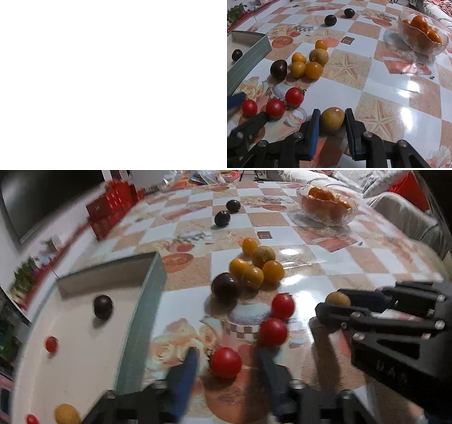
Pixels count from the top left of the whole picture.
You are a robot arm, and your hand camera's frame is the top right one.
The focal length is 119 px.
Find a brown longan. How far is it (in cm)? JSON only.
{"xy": [332, 119], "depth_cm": 10.4}
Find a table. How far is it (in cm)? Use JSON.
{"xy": [402, 86], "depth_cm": 14.5}
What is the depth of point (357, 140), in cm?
7.5
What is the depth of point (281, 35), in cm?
23.8
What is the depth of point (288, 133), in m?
0.12
